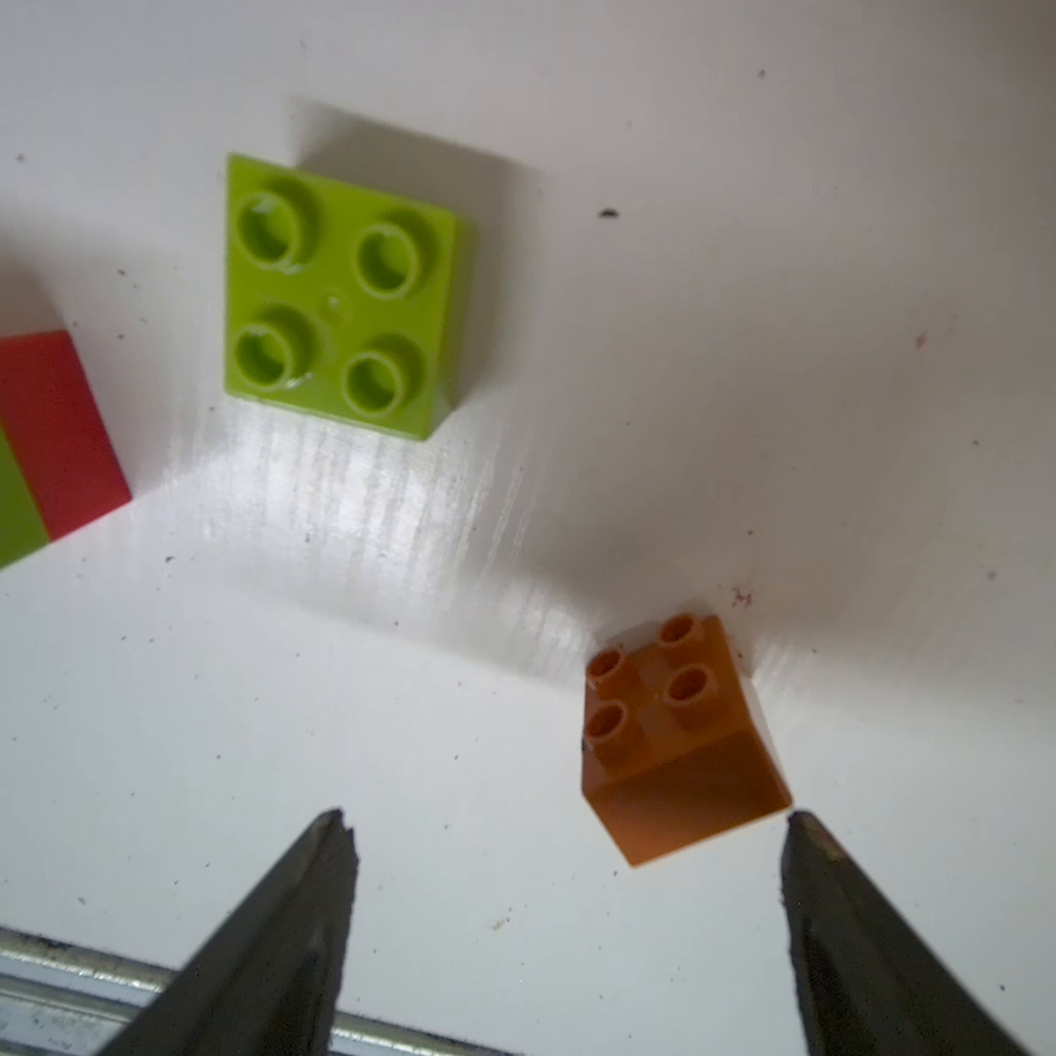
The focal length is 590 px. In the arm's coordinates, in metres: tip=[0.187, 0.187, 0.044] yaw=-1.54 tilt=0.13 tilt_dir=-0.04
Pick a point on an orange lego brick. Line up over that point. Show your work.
Orange lego brick: pixel (682, 741)
Where the gripper would land: (564, 698)
Gap right in the image ≈ 0.018 m
Gap up in the image ≈ 0.014 m (as if seen from straight overhead; perspective puts the point's pixel below the landing spot)
Image right, in the arm's axes = (cos(yaw), sin(yaw)) = (cos(-1.54), sin(-1.54)) = (0.031, -1.000)
Image up, in the arm's axes = (-sin(yaw), cos(yaw)) = (1.000, 0.031)
Move = gap right * image right + gap up * image up = 0.018 * (0.031, -1.000) + 0.014 * (1.000, 0.031) = (0.015, -0.018) m
New position = tip + move = (0.187, 0.187) + (0.015, -0.018) = (0.202, 0.169) m
Distance to move = sqrt(0.015^2 + (-0.018)^2) = 0.023 m
Lined up before the move (within 0.02 m)? 0.023 >= 0.02, so no
